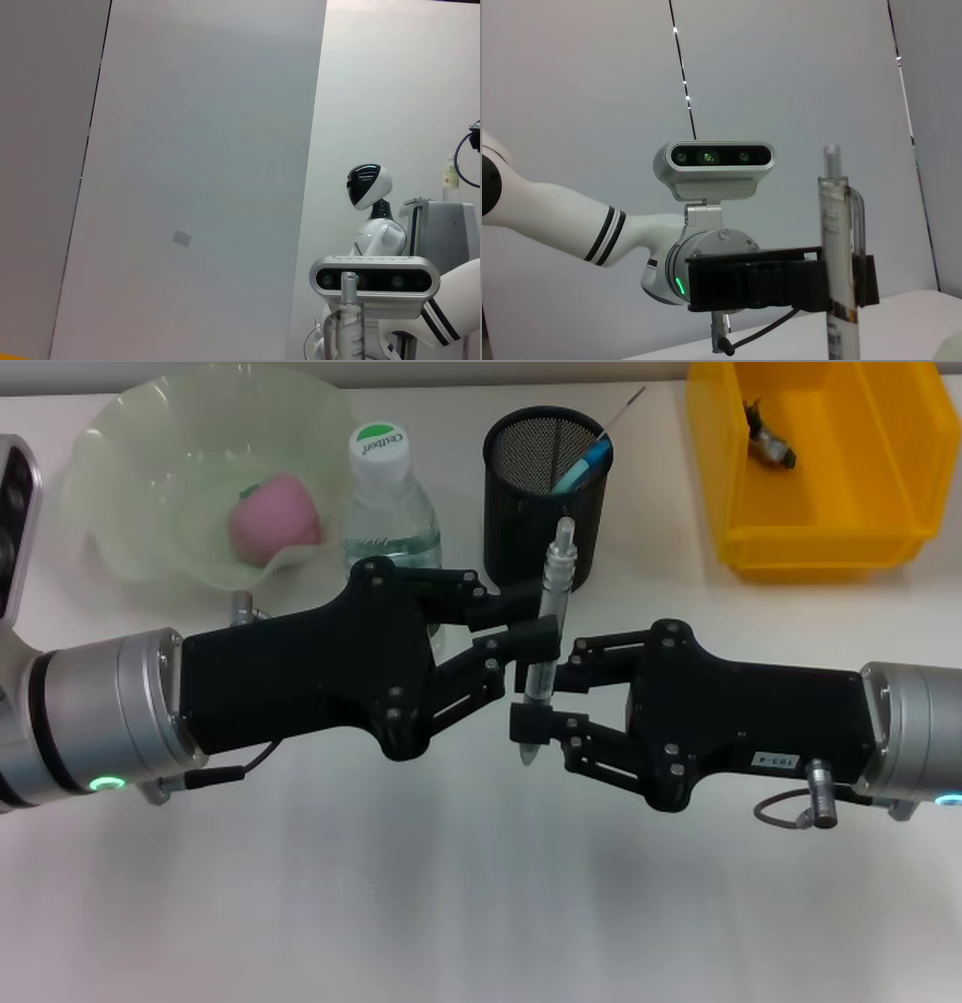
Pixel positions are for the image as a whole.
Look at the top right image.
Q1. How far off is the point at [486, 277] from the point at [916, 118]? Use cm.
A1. 80.8

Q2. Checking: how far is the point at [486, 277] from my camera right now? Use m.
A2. 0.775

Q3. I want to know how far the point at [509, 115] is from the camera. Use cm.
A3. 78.1

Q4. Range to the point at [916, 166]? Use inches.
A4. 34.2

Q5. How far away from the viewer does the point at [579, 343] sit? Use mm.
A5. 792

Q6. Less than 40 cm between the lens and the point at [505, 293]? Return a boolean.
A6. False

